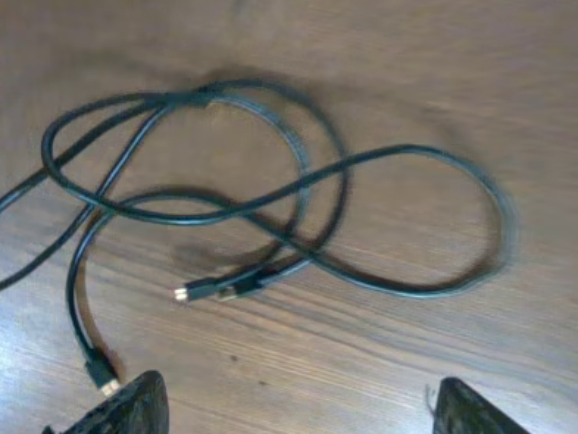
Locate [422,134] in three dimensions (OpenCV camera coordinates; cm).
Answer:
(9.2, -5.6, 32.5)

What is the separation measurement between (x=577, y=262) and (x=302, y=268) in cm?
18.5

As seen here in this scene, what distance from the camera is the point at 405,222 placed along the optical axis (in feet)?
1.068

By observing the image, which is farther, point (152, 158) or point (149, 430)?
point (152, 158)

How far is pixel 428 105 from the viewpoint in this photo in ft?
1.067

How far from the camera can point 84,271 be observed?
1.159 ft

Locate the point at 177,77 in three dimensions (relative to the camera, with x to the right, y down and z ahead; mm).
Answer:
(-80, -100, 348)

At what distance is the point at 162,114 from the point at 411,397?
26.5 centimetres

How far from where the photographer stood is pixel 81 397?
352mm

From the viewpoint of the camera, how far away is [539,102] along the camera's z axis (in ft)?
1.038

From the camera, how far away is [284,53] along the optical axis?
33.8 cm

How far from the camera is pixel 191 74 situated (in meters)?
0.346

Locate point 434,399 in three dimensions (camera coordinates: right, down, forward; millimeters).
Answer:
(100, 125, 321)

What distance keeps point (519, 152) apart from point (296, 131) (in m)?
0.153

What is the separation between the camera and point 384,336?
12.82 inches

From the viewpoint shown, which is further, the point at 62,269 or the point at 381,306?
the point at 62,269

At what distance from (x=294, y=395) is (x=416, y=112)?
21.4cm

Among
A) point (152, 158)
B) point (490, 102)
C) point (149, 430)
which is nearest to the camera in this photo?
point (149, 430)

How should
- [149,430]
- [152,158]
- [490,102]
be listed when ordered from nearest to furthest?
[149,430], [490,102], [152,158]

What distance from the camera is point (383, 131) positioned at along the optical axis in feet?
1.079

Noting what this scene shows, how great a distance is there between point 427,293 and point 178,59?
0.791 ft

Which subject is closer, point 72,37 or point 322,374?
point 322,374

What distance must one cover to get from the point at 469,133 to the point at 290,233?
140 mm
